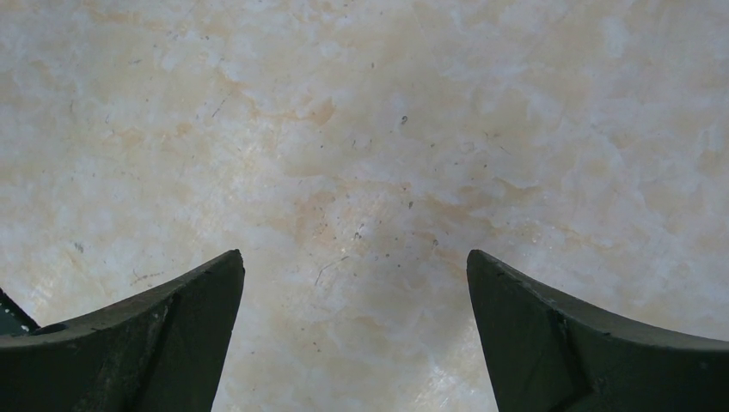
the depth at point (439, 23)? Report lengths in centimeters. Tell me briefly.

Somewhere near 24.4 centimeters.

Tell me which of point (415, 61) and point (487, 340) is more distant from the lens. Tell me briefly.

The farther one is point (415, 61).

Check whether point (523, 308) lies at a greater depth than point (679, 216). True or false?

False

Depth check: which is nearer the camera, point (61, 281) or point (207, 344)? Tell me briefly.

Point (207, 344) is closer.

If I drew a straight line from point (679, 216) to point (523, 308), how long would it be? Report lengths in centimeters. Tell me briefly.

It's about 18.2 centimeters.

